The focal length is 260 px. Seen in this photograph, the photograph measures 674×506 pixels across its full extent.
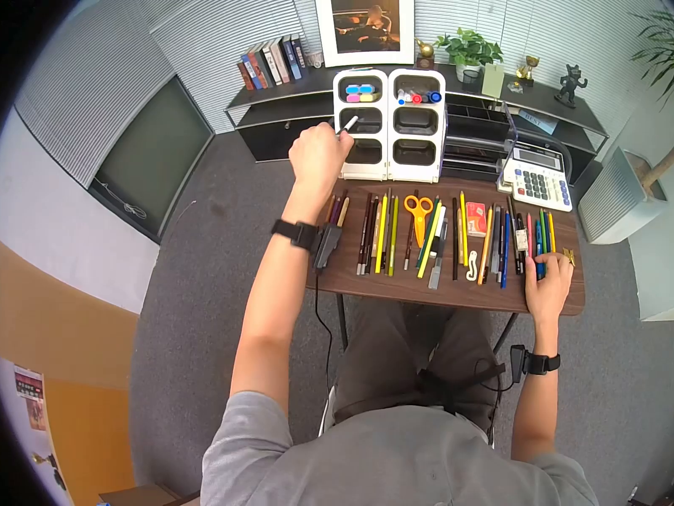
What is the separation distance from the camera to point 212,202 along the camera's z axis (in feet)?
5.516

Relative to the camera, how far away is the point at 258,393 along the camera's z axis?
24.8cm

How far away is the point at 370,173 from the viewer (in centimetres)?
51.5

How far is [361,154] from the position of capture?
56.4cm

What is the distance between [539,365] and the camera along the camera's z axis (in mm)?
302

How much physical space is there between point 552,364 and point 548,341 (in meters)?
0.042

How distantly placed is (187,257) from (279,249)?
58.68 inches

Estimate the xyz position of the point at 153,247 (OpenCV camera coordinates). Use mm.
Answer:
(-1436, -62, 1628)

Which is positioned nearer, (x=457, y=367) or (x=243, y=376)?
(x=243, y=376)

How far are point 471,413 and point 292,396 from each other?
869 mm

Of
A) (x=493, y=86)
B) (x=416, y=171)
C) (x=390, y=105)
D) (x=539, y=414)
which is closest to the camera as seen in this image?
(x=539, y=414)

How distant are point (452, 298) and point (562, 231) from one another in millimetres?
302

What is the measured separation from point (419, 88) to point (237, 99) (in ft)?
4.060

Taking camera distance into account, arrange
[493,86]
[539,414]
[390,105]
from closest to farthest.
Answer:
[539,414] → [390,105] → [493,86]

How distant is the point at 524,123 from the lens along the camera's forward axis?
3.312 ft

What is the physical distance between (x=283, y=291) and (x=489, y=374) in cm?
49.5

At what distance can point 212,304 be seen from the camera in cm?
134.1

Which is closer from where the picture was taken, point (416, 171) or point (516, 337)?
point (416, 171)

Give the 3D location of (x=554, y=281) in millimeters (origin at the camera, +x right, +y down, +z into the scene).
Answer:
(356, 43, 313)

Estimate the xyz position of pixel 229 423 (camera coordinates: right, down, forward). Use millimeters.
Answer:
(-120, 173, 210)

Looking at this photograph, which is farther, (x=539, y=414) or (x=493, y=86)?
(x=493, y=86)

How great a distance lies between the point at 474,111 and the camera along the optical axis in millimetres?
1216

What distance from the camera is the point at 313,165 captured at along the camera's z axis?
1.138ft
